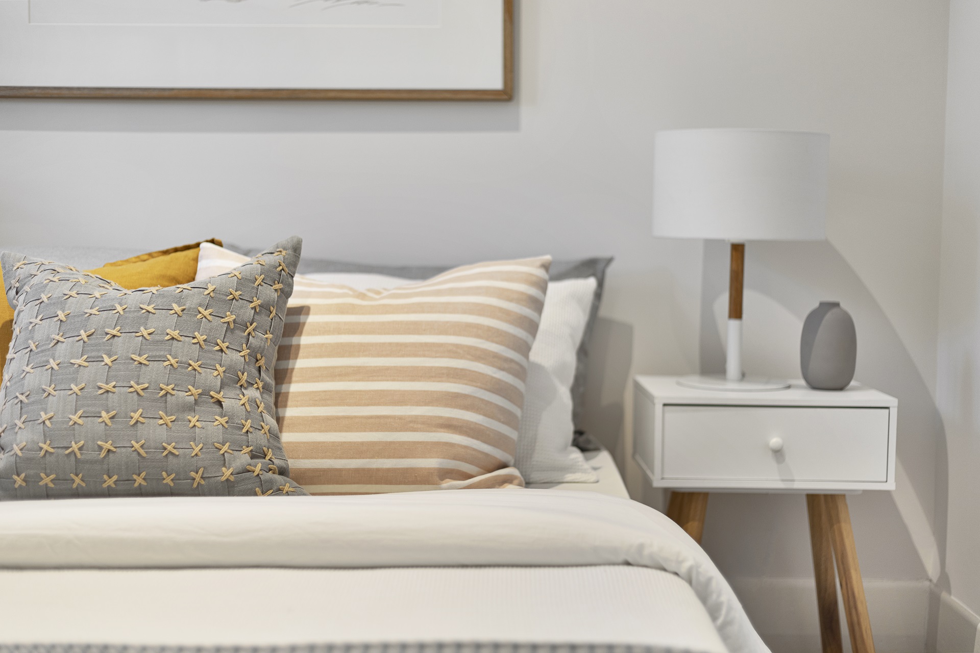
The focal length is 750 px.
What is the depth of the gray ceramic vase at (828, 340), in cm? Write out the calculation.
Edge pixels: (828, 301), (828, 389)
Real size ≈ 19.9 cm
Apparent size = 389 − 301 = 88 px
Depth = focal length × real size ÷ apparent size = 750 × 19.9 ÷ 88 = 169.6 cm
